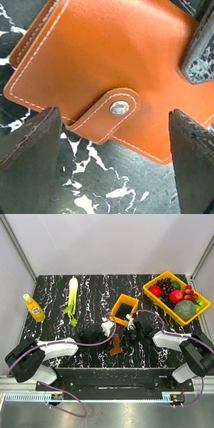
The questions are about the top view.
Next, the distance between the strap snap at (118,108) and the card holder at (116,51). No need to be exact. About 0.03 meters.
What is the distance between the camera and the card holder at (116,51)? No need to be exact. About 0.14 meters.
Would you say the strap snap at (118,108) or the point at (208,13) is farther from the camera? The strap snap at (118,108).
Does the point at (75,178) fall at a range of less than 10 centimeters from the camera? No.
